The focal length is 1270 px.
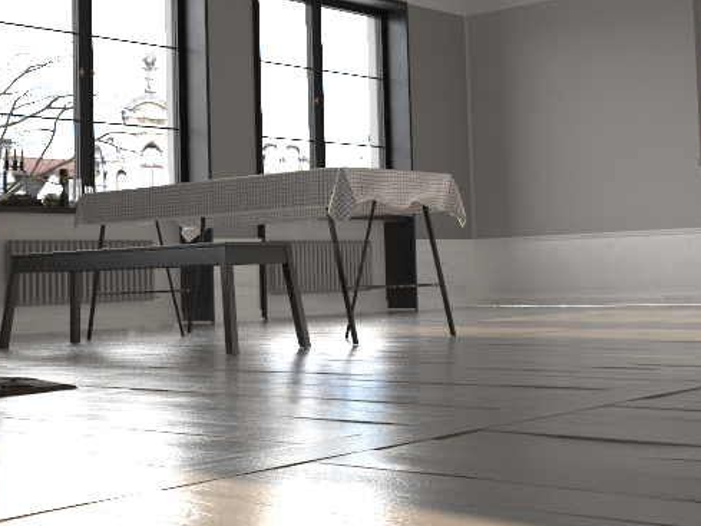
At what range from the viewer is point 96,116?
4654 cm

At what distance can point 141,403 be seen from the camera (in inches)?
125

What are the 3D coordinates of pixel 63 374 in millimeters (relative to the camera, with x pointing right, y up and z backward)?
(-965, -374, -4299)

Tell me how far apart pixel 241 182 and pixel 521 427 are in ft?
12.1

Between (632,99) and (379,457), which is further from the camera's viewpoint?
(632,99)

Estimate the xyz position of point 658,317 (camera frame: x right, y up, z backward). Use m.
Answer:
(1.84, -0.32, -7.58)

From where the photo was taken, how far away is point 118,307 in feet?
28.7

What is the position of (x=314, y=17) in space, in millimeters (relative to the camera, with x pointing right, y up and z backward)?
(-290, 1988, -10187)

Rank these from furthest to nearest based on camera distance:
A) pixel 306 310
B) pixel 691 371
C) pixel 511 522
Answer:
pixel 306 310, pixel 691 371, pixel 511 522

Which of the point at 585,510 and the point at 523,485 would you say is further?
the point at 523,485

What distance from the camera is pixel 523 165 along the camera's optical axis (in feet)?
36.2

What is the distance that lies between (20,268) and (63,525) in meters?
4.73

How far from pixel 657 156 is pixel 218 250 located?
5839 mm

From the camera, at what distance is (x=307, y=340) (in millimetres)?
5467

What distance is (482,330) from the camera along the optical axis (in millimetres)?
6597

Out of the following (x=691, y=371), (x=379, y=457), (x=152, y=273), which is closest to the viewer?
(x=379, y=457)

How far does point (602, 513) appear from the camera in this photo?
1.58 meters

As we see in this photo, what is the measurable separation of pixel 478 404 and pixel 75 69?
20.2ft

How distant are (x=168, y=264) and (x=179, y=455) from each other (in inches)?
129

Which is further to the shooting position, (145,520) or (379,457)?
(379,457)

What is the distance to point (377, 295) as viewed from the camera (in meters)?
10.8

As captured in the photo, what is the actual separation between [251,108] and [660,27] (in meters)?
3.41

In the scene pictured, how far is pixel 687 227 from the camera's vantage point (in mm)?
10016
